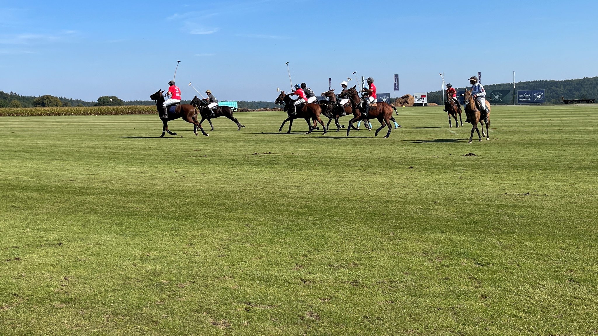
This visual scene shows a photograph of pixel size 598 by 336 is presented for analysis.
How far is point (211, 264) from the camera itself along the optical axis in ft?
17.1

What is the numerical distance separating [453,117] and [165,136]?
19459 mm

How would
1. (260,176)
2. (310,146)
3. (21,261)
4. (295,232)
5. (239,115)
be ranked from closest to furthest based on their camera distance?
(21,261)
(295,232)
(260,176)
(310,146)
(239,115)

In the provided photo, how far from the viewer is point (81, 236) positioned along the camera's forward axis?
248 inches

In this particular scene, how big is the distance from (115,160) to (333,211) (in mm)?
8219

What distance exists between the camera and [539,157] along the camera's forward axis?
1308 cm

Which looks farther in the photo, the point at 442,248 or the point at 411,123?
the point at 411,123

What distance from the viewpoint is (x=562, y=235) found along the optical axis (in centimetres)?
602

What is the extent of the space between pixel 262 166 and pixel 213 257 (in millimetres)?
6949

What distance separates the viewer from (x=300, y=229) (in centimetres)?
645

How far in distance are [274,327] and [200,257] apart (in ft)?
5.84

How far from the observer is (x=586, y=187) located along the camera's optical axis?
885 cm

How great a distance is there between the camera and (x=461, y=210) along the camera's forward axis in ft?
24.3

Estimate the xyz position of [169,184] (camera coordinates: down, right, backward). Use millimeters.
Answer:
(294, -2336, -10008)

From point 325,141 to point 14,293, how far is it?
15.1m

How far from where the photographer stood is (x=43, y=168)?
41.0 feet

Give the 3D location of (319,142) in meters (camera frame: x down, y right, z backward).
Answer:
(-0.89, 0.72, -19.11)

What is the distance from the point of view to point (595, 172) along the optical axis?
10523 mm

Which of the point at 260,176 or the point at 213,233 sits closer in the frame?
the point at 213,233

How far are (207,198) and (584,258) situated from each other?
5.27m

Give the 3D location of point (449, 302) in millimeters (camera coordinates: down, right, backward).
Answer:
(1022, 1143, -4230)

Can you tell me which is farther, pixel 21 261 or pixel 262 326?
pixel 21 261

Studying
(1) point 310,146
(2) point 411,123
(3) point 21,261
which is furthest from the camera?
(2) point 411,123
